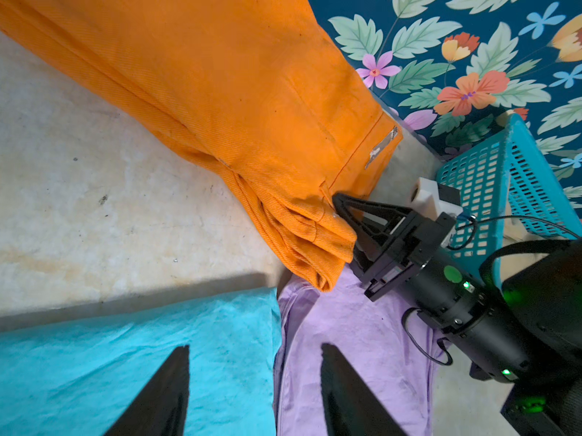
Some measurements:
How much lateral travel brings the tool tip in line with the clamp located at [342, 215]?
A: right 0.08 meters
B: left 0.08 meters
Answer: A
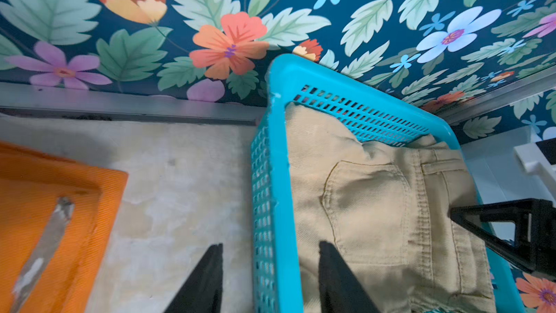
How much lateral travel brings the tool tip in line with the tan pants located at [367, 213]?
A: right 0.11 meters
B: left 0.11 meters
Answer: A
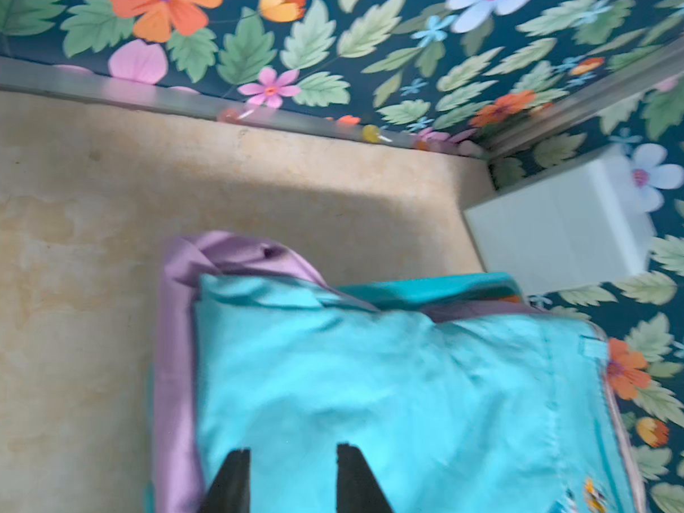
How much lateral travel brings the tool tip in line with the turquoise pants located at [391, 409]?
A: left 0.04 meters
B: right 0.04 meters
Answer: B
